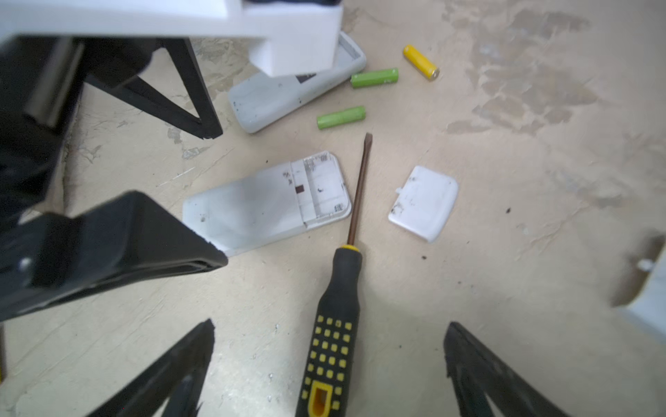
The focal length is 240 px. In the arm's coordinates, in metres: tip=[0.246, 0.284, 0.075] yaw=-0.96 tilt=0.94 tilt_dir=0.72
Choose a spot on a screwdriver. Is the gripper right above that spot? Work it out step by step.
Screwdriver: pixel (336, 310)
Where the gripper would land: (337, 337)
Gap right in the picture ≈ -0.001 m
Gap up in the picture ≈ 0.013 m
Picture right, in the arm's axes = (cos(yaw), sin(yaw)) = (cos(-0.96), sin(-0.96)) = (0.574, -0.819)
Picture up, in the arm's axes = (-sin(yaw), cos(yaw)) = (0.819, 0.574)
Move = gap right × picture right + gap up × picture up = -0.001 × (0.574, -0.819) + 0.013 × (0.819, 0.574) = (0.010, 0.008) m
New position = tip + move = (0.246, 0.284) + (0.010, 0.008) = (0.256, 0.292) m
Distance to move = √(0.010² + 0.008²) = 0.013 m
Lined up (within 0.02 m)? 0.013 < 0.02, so yes
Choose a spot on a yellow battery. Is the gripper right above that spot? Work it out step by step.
Yellow battery: pixel (420, 62)
Where the gripper would land: (337, 337)
Gap right in the picture ≈ 0.081 m
Gap up in the picture ≈ 0.208 m
Picture right, in the arm's axes = (cos(yaw), sin(yaw)) = (cos(-0.96), sin(-0.96)) = (0.574, -0.819)
Picture up, in the arm's axes = (-sin(yaw), cos(yaw)) = (0.819, 0.574)
Move = gap right × picture right + gap up × picture up = 0.081 × (0.574, -0.819) + 0.208 × (0.819, 0.574) = (0.217, 0.053) m
New position = tip + move = (0.246, 0.284) + (0.217, 0.053) = (0.463, 0.337) m
Distance to move = √(0.217² + 0.053²) = 0.223 m
Lined up (within 0.02 m)? 0.223 ≥ 0.02, so no
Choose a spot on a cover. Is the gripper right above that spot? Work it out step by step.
Cover: pixel (423, 202)
Where the gripper would land: (337, 337)
Gap right in the picture ≈ 0.061 m
Gap up in the picture ≈ 0.079 m
Picture right, in the arm's axes = (cos(yaw), sin(yaw)) = (cos(-0.96), sin(-0.96)) = (0.574, -0.819)
Picture up, in the arm's axes = (-sin(yaw), cos(yaw)) = (0.819, 0.574)
Move = gap right × picture right + gap up × picture up = 0.061 × (0.574, -0.819) + 0.079 × (0.819, 0.574) = (0.100, -0.005) m
New position = tip + move = (0.246, 0.284) + (0.100, -0.005) = (0.346, 0.279) m
Distance to move = √(0.100² + (-0.005)²) = 0.100 m
Lined up (within 0.02 m)? 0.100 ≥ 0.02, so no
